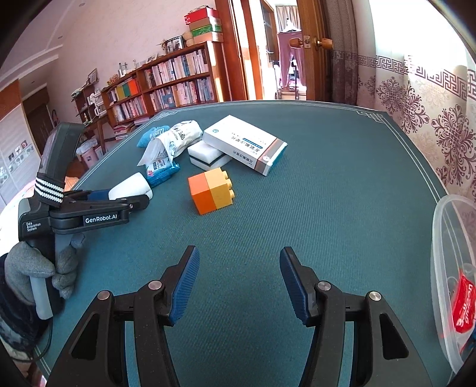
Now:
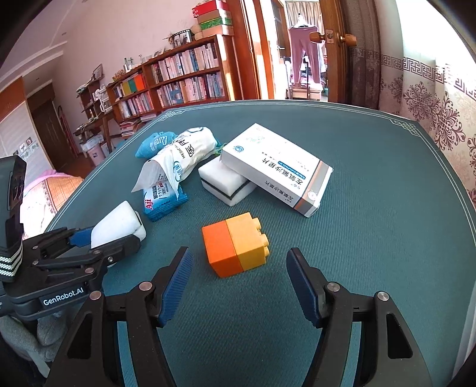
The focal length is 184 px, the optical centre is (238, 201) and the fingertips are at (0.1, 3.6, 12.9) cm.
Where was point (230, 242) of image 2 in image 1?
[205, 183]
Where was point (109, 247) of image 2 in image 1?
[130, 198]
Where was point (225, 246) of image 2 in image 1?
[202, 186]
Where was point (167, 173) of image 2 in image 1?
[165, 148]
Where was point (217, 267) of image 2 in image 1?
[197, 202]
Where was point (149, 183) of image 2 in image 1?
[151, 158]
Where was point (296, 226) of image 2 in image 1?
[256, 181]
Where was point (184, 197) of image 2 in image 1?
[176, 166]
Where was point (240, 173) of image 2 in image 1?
[216, 148]
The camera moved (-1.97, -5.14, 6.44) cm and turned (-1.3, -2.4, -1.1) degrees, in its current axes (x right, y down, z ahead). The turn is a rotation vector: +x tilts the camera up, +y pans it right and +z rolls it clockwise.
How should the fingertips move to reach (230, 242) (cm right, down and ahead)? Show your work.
In image 1: (205, 183)
Lens distortion: small
With the camera's turn undone = (205, 183) rotated by (1.3, 2.4, 1.1) degrees = (213, 178)
Disparity in y = 178 - 242 = -64 px
Pixels from centre = 178 - 201 = -23 px
Depth = (focal length × move down - pixels from centre × move ahead) / disparity = (184 × (-5.14) - (-23) × 6.44) / (-64) = (-945.76 - (-148.12)) / (-64) = -797.64 / (-64) = 12.5 cm
Right of the camera = (x - centre x) × depth / focal length = (230 - 238) × 12.5 / 184 = -0.5 cm
Down from the camera = (y - centre y) × depth / focal length = (242 - 201) × 12.5 / 184 = 2.8 cm
Offset = (right, down, depth) - fingertips = (-0.5, 2.8, 12.5) - (0.1, 3.6, 12.9) = (-0.6, -0.8, -0.4) cm
Would closing now pinch that exact spot? yes
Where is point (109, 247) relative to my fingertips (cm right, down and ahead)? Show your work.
In image 1: (130, 198)
Lens distortion: too large to triangulate
Depth by eye ≈ 12.0 cm
Right of the camera ≈ -10.6 cm
Down from the camera ≈ 3.8 cm
Offset = (right, down, depth) - fingertips = (-10.6, 3.8, 12.0) - (0.1, 3.6, 12.9) = (-10.7, 0.2, -0.9) cm
Would closing now pinch that exact spot? no
